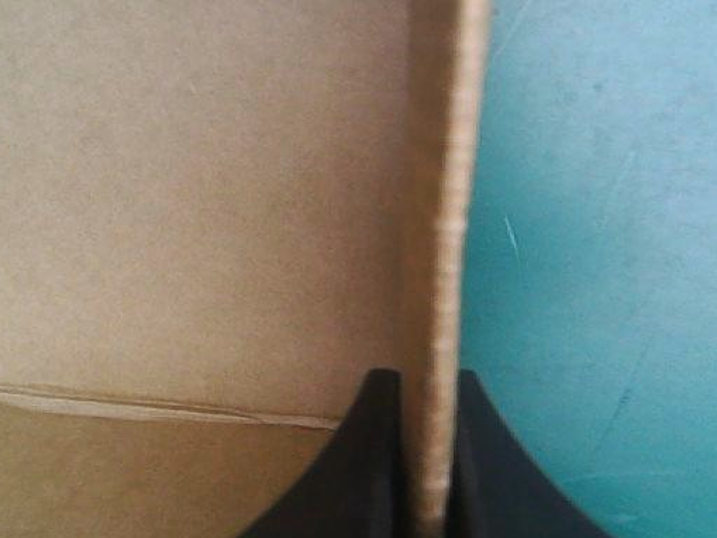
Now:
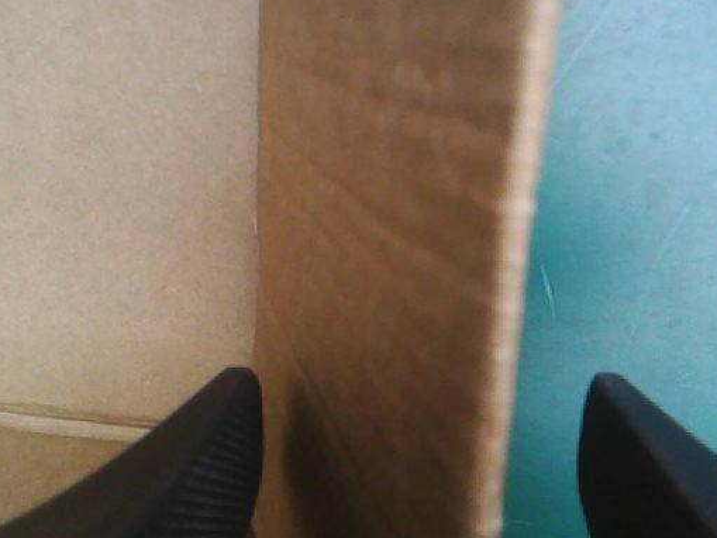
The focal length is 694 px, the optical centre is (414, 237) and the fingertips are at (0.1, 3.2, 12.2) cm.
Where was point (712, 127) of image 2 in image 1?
[649, 74]
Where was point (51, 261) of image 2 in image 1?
[58, 251]
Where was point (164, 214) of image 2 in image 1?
[162, 207]
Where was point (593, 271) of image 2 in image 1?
[551, 217]
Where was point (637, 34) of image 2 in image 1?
out of view
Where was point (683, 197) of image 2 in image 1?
[629, 142]
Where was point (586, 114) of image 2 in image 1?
[534, 72]
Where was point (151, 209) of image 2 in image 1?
[150, 202]
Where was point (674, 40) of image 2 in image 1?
out of view
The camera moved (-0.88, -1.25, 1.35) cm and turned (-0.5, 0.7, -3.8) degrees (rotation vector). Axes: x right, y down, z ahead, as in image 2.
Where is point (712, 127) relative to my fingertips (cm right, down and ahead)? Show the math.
Same point in image 1: (649, 74)
Lens distortion: small
Corrected for the turn = (649, 74) rotated by (0.5, -0.7, 3.8) degrees = (650, 84)
Parallax in x = 650 − 712 = -62 px
Pixels from centre = 650 − 414 = 236 px
Depth = (focal length × move right − pixels from centre × move ahead) ÷ parallax = (694 × (-0.88) − 236 × 1.35) ÷ (-62) = (-610.72 − 318.6) ÷ (-62) = -929.32 ÷ (-62) = 15.0 cm
Right of the camera = (x − centre x) × depth ÷ focal length = (712 − 414) × 15.0 ÷ 694 = 6.4 cm
Down from the camera = (y − centre y) × depth ÷ focal length = (127 − 237) × 15.0 ÷ 694 = -2.4 cm
Offset = (right, down, depth) − fingertips = (6.4, -2.4, 15.0) − (0.1, 3.2, 12.2) = (6.3, -5.6, 2.8) cm
Would the fingertips close on that exact spot? no
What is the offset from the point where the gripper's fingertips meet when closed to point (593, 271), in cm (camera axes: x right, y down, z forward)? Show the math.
Same point in image 1: (551, 217)
Lens distortion: small
Corrected for the turn = (551, 217) rotated by (0.5, -0.7, 3.8) degrees = (543, 220)
Parallax in y = 220 − 271 = -51 px
Pixels from centre = 220 − 237 = -17 px
Depth = (focal length × move down − pixels from centre × move ahead) ÷ parallax = (694 × (-1.25) − (-17) × 1.35) ÷ (-51) = (-867.5 − (-22.95)) ÷ (-51) = -844.55 ÷ (-51) = 16.6 cm
Right of the camera = (x − centre x) × depth ÷ focal length = (593 − 414) × 16.6 ÷ 694 = 4.3 cm
Down from the camera = (y − centre y) × depth ÷ focal length = (271 − 237) × 16.6 ÷ 694 = 0.8 cm
Offset = (right, down, depth) − fingertips = (4.3, 0.8, 16.6) − (0.1, 3.2, 12.2) = (4.2, -2.4, 4.4) cm
Would the fingertips close on that exact spot? no
